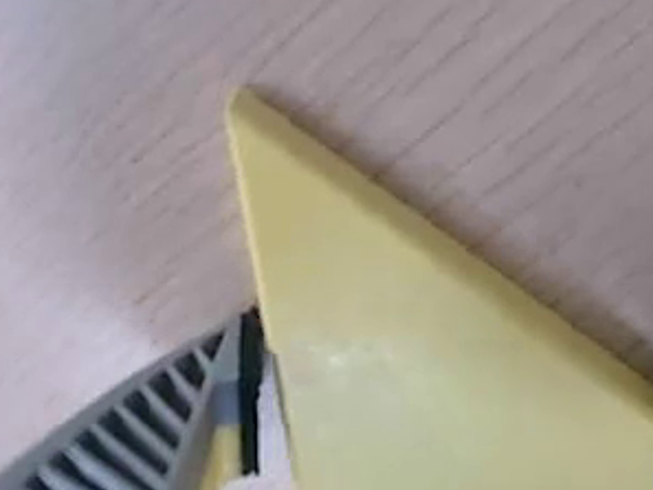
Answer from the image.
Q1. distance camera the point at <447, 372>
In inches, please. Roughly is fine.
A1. about 5in

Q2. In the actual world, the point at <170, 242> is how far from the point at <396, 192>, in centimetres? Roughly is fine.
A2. about 3cm

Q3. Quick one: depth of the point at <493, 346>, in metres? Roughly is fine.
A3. about 0.12m

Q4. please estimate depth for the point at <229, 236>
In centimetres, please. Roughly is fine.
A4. about 12cm

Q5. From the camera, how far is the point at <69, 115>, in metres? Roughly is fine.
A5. about 0.12m

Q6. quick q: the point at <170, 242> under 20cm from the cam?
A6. yes

